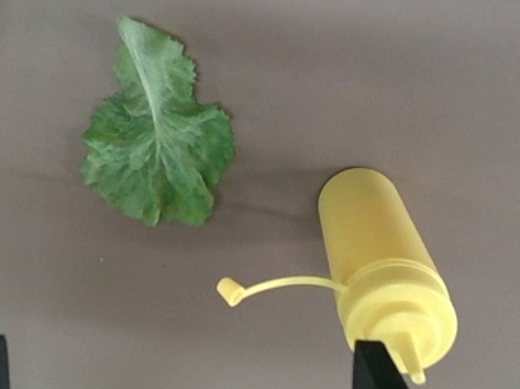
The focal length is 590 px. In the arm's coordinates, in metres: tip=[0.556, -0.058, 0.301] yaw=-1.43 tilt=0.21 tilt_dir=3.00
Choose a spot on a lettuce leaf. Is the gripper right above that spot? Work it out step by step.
Lettuce leaf: pixel (156, 141)
Where the gripper would land: (229, 96)
Offset right in the picture ≈ -0.055 m
Offset up in the picture ≈ -0.032 m
Picture right, in the arm's axes = (cos(yaw), sin(yaw)) = (cos(-1.43), sin(-1.43)) = (0.140, -0.990)
Picture up, in the arm's axes = (-sin(yaw), cos(yaw)) = (0.990, 0.140)
Move = offset right × picture right + offset up × picture up = -0.055 × (0.140, -0.990) + (-0.032) × (0.990, 0.140) = (-0.039, 0.050) m
Goal = tip + move = (0.556, -0.058) + (-0.039, 0.050) = (0.517, -0.008) m
Length of the move = √((-0.039)² + 0.050²) = 0.063 m
Lined up (within 0.02 m)? 0.063 ≥ 0.02, so no
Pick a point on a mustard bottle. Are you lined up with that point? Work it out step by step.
Mustard bottle: pixel (384, 264)
Where the gripper would land: (229, 96)
Offset right in the picture ≈ 0.091 m
Offset up in the picture ≈ -0.058 m
Picture right, in the arm's axes = (cos(yaw), sin(yaw)) = (cos(-1.43), sin(-1.43)) = (0.140, -0.990)
Picture up, in the arm's axes = (-sin(yaw), cos(yaw)) = (0.990, 0.140)
Move = offset right × picture right + offset up × picture up = 0.091 × (0.140, -0.990) + (-0.058) × (0.990, 0.140) = (-0.045, -0.098) m
Goal = tip + move = (0.556, -0.058) + (-0.045, -0.098) = (0.511, -0.156) m
Length of the move = √((-0.045)² + (-0.098)²) = 0.108 m
Lined up (within 0.02 m)? 0.108 ≥ 0.02, so no
